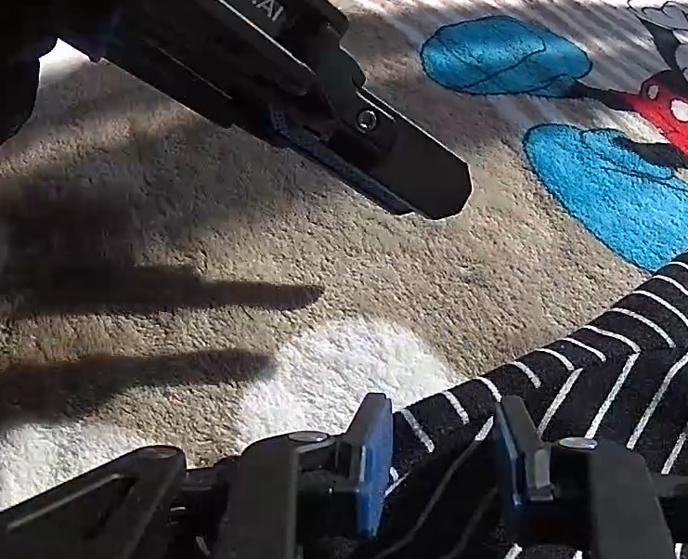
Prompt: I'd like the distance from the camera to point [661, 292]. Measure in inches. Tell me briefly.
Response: Looking through the camera, point [661, 292] is about 8.3in away.

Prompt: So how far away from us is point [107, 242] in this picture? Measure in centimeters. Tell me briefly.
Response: The estimated depth of point [107, 242] from the camera is 21.2cm.

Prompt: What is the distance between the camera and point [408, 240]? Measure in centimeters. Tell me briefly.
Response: Measured from the camera, point [408, 240] is 23.2cm away.

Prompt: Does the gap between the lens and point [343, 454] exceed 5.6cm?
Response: Yes

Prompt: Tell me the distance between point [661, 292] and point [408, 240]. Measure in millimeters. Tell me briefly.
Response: From point [661, 292] to point [408, 240] it is 87mm.

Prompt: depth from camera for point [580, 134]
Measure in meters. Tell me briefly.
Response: Point [580, 134] lies at roughly 0.300m from the camera.

